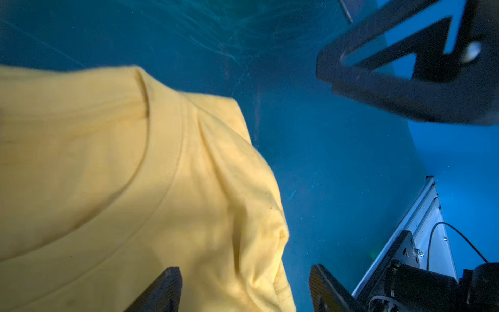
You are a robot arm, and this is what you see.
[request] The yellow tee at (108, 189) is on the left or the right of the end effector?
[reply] Left.
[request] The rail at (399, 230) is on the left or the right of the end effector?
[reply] Right.
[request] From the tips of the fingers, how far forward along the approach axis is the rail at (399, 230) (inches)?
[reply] 5.9 inches.
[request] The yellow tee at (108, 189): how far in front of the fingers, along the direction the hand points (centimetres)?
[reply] 1.8 centimetres.
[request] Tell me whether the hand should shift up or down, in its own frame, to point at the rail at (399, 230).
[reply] Down.
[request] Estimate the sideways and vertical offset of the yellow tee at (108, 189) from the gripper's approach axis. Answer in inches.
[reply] Left by 3.1 inches, up by 1.2 inches.
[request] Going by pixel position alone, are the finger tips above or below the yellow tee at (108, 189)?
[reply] Below.
